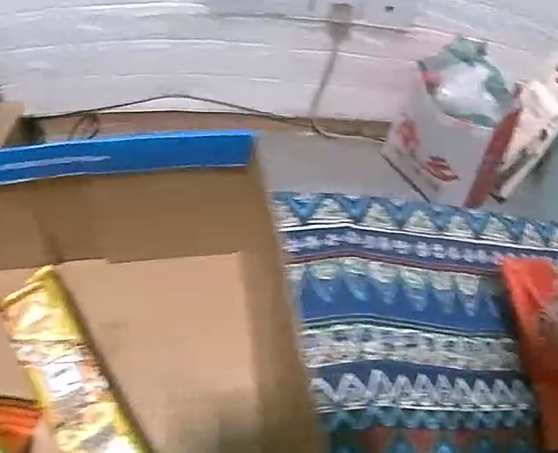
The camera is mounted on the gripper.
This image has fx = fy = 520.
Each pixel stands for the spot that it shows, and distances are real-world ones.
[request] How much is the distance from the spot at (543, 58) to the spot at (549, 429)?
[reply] 798 millimeters
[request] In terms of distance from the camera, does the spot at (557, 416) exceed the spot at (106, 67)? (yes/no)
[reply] no
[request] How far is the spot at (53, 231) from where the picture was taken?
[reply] 303 millimeters
